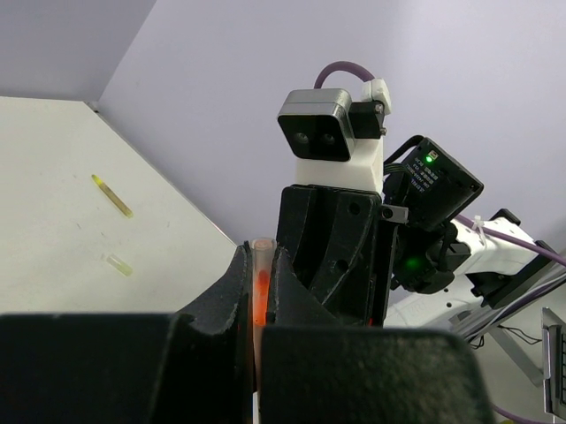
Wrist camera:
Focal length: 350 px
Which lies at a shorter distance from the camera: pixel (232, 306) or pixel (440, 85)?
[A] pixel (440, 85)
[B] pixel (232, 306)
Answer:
B
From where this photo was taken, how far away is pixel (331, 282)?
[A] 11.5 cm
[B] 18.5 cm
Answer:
B
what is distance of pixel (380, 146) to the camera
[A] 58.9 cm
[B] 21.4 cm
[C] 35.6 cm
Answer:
B
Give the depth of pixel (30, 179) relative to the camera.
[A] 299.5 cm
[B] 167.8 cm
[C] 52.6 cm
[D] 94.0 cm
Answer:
C
